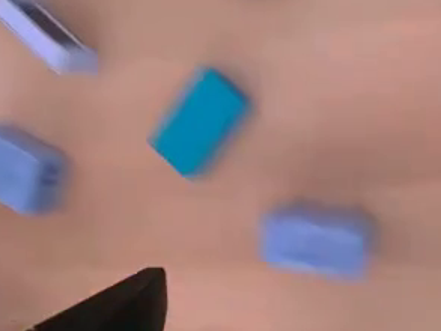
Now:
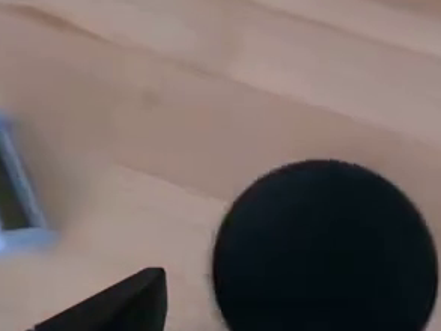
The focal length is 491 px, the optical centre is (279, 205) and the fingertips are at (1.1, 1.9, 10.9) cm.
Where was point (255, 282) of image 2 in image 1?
out of view
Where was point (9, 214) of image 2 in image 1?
[64, 41]
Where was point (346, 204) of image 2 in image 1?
out of view
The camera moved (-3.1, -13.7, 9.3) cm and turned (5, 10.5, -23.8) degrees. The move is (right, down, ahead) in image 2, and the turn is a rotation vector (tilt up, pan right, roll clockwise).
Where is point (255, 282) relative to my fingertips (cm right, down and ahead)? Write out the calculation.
Same point in image 1: out of view, so can't triangulate
Depth ≈ 9.9 cm
Right of the camera = (x - centre x) · depth / focal length = (255 - 279) · 9.9 / 491 = -0.5 cm
Down from the camera = (y - centre y) · depth / focal length = (282 - 205) · 9.9 / 491 = 1.6 cm
Offset = (right, down, depth) - fingertips = (-0.5, 1.6, 9.9) - (1.1, 1.9, 10.9) = (-1.6, -0.3, -1.0) cm
Between the fingers? yes
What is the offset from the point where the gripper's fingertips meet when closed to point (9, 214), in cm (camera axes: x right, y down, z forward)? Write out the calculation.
Same point in image 1: (64, 41)
Lens distortion: small
Corrected for the turn = (64, 41) rotated by (-5, -10.5, 23.8) degrees = (43, -20)
Disparity in y = -20 - 214 = -234 px
Pixels from centre = -20 - 205 = -225 px
Depth = (focal length · move down - pixels from centre · move ahead) / disparity = (491 · (-13.7) - (-225) · 9.3) / (-234) = (-6726.7 - (-2092.5)) / (-234) = -4634.2 / (-234) = 19.8 cm
Right of the camera = (x - centre x) · depth / focal length = (9 - 279) · 19.8 / 491 = -10.9 cm
Down from the camera = (y - centre y) · depth / focal length = (214 - 205) · 19.8 / 491 = 0.4 cm
Offset = (right, down, depth) - fingertips = (-10.9, 0.4, 19.8) - (1.1, 1.9, 10.9) = (-12.0, -1.5, 8.9) cm
Between the fingers? no
